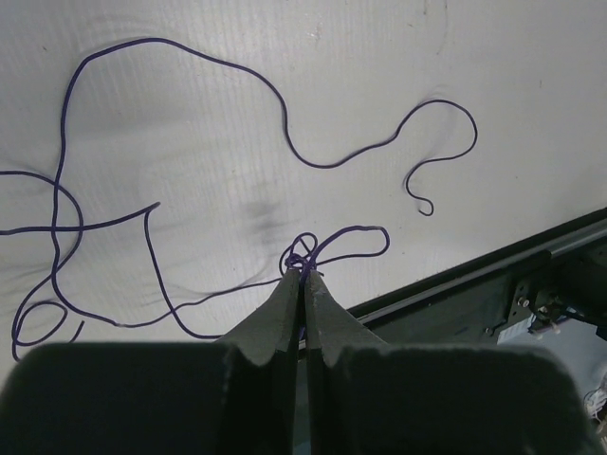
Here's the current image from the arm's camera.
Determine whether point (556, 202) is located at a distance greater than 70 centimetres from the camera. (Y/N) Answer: N
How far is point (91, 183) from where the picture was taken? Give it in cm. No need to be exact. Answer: Looks like 21 centimetres.
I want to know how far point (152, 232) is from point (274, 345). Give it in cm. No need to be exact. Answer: Around 18 centimetres, point to point.
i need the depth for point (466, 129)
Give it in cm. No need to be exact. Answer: About 30 centimetres from the camera.
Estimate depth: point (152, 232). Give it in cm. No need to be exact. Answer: The camera is 23 centimetres from point (152, 232).
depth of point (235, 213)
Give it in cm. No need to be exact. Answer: Its depth is about 25 centimetres.
